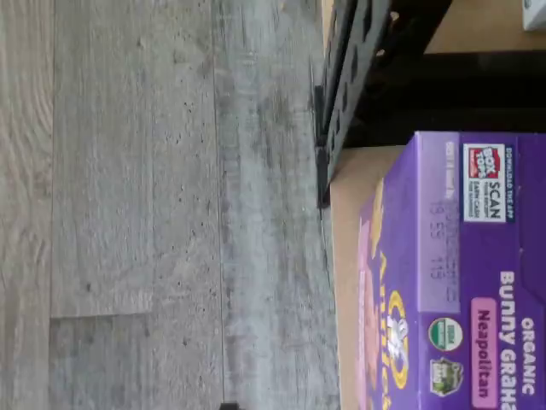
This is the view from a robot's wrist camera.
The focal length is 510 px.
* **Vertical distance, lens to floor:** 0.433 metres
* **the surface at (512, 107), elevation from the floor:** 0.130 metres
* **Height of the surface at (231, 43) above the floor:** 0.000 metres
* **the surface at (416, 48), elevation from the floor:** 0.211 metres
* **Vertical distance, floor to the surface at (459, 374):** 0.274 metres
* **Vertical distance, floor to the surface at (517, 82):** 0.136 metres
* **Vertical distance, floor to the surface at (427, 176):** 0.273 metres
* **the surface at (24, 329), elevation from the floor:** 0.000 metres
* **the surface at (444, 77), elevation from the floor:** 0.136 metres
